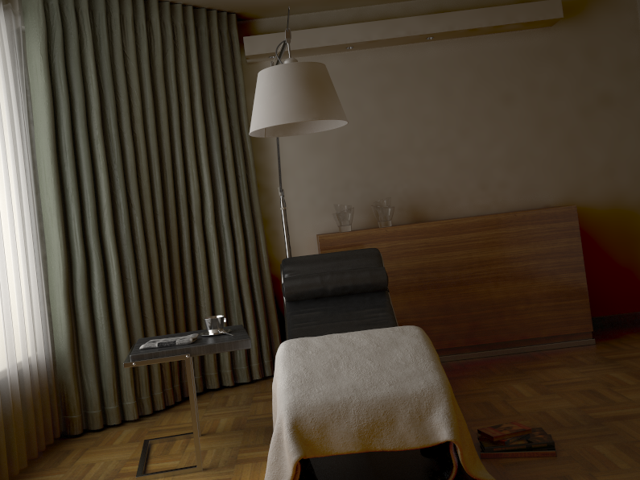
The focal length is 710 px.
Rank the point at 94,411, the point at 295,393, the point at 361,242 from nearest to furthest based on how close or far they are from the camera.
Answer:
the point at 295,393
the point at 94,411
the point at 361,242

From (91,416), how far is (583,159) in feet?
12.0

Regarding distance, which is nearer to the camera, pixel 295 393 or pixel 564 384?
pixel 295 393

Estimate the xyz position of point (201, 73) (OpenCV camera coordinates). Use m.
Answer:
(-0.77, -1.09, 4.57)

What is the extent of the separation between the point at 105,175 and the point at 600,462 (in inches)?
110

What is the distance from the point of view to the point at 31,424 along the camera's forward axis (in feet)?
11.0

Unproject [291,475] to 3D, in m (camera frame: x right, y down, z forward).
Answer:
(-0.10, 0.80, 2.46)

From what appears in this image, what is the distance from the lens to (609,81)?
16.7 feet

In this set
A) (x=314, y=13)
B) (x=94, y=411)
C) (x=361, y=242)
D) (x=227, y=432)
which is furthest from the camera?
(x=314, y=13)

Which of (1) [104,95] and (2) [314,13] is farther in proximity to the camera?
(2) [314,13]

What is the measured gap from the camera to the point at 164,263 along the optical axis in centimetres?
425

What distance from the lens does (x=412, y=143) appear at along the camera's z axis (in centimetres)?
504

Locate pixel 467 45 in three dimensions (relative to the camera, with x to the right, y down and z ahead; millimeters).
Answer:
(1048, -1385, 5037)

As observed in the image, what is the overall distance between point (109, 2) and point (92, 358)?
2049 mm

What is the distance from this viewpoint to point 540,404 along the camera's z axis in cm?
348

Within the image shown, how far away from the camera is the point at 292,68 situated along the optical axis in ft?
9.89

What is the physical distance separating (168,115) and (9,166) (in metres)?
1.19

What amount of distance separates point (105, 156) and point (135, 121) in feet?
1.07

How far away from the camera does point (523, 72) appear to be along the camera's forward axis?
5.05 m

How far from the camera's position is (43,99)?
3.72 metres

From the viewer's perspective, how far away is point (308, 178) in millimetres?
5027

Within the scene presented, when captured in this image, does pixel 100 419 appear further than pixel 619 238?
No

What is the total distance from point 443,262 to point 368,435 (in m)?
2.29
